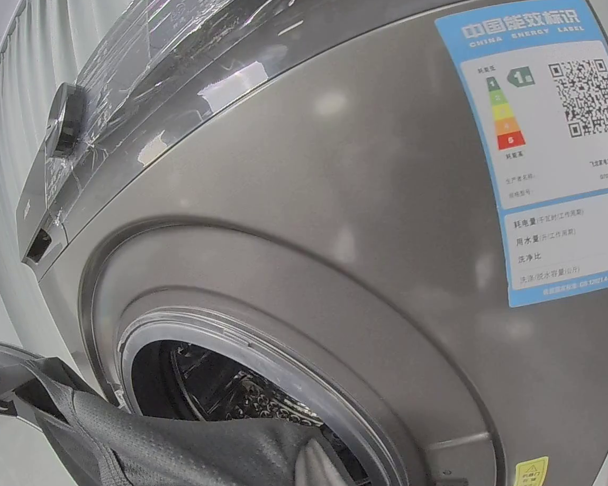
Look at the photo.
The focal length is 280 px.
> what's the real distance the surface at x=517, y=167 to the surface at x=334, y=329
10.5cm
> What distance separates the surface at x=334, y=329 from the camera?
13.3cm
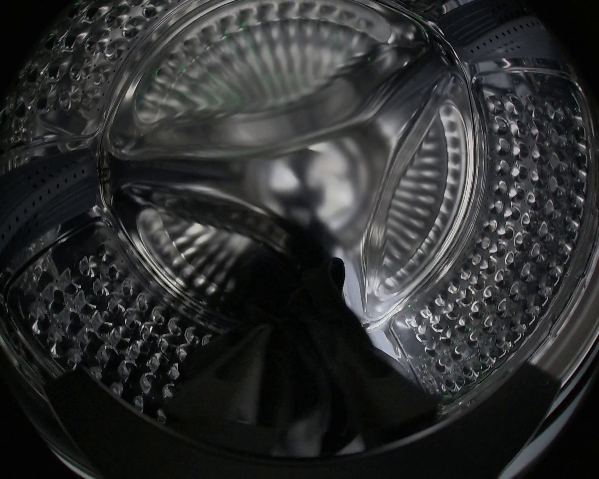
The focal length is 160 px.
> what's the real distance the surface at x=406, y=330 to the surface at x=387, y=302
6.0cm
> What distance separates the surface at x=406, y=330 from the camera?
21.2cm
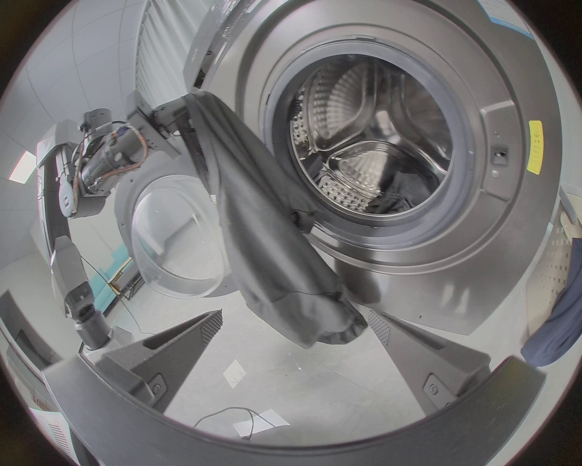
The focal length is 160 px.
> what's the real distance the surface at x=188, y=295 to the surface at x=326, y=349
44.5cm
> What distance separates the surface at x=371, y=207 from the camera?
45.7cm
